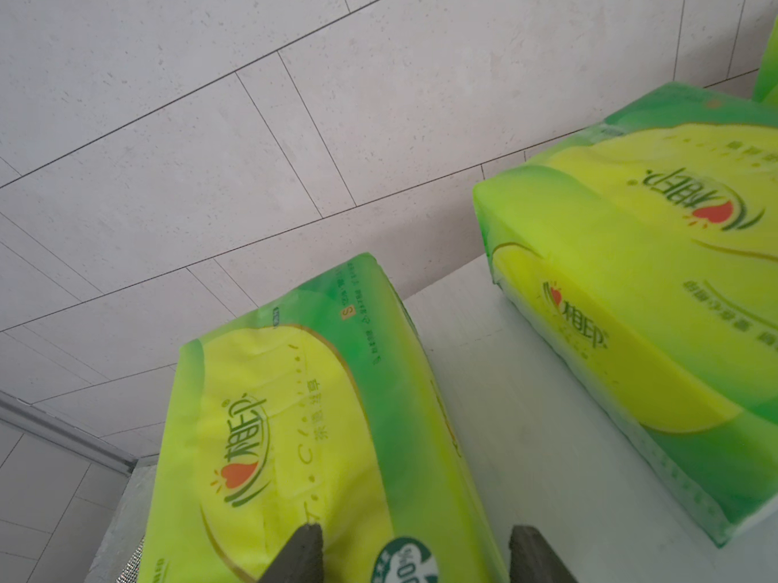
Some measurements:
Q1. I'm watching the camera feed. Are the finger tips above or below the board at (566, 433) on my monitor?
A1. below

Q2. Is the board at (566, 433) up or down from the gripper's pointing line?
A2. down

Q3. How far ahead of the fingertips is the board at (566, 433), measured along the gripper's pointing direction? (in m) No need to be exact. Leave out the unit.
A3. 0.06

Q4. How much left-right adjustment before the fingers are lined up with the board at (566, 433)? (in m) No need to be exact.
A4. right by 0.06

